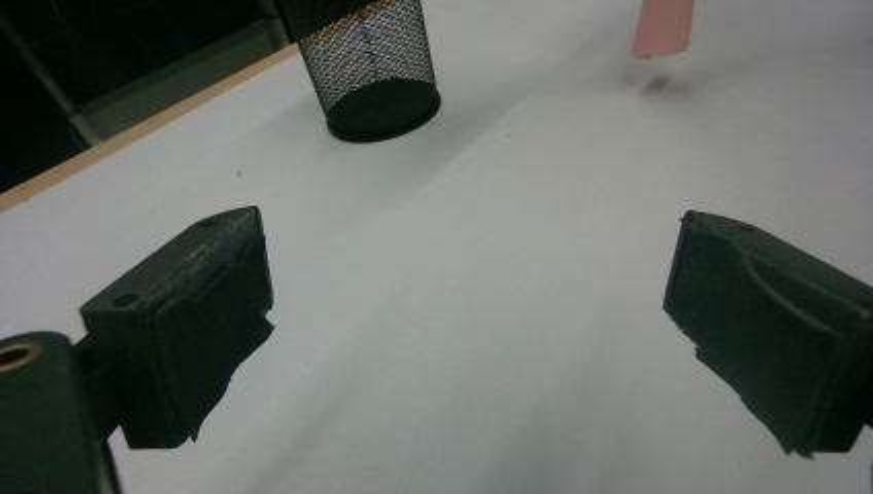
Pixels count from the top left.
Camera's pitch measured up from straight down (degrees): 47
